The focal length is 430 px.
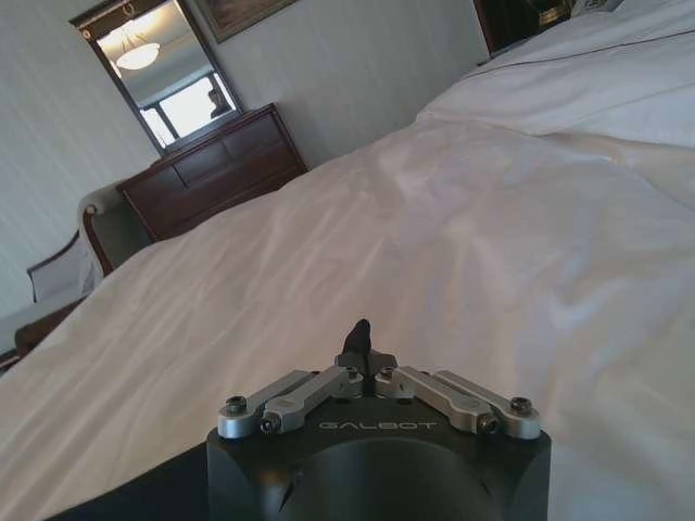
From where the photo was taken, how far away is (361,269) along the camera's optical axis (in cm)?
51.4

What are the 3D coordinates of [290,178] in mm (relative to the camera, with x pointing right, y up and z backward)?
(-351, 570, -2816)

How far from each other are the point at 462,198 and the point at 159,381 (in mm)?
435

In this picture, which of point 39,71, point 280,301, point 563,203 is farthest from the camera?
point 39,71

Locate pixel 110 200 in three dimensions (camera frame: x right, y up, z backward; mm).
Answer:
(-1459, 404, -2643)

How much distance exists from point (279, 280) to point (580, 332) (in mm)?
414

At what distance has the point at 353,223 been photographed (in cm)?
68.4

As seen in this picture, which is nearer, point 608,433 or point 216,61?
point 608,433

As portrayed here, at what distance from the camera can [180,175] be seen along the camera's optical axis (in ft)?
8.98

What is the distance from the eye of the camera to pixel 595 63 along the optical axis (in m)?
0.59

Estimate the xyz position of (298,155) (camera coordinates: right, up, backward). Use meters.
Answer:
(-0.297, 0.713, -2.782)

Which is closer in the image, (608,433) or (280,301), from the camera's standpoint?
(608,433)

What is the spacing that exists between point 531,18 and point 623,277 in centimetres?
322.1

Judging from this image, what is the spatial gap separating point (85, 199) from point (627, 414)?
2.90m

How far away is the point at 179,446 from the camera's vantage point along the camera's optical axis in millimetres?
370

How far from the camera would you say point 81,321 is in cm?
95.5

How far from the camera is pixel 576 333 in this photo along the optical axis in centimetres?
29.5

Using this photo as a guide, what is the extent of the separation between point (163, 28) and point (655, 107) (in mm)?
3154

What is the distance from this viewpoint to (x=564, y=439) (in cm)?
23.5

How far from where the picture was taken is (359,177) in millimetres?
948

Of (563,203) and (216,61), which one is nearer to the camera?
(563,203)

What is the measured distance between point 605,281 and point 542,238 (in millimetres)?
89

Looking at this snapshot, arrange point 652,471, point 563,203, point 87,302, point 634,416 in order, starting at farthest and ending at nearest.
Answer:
point 87,302
point 563,203
point 634,416
point 652,471
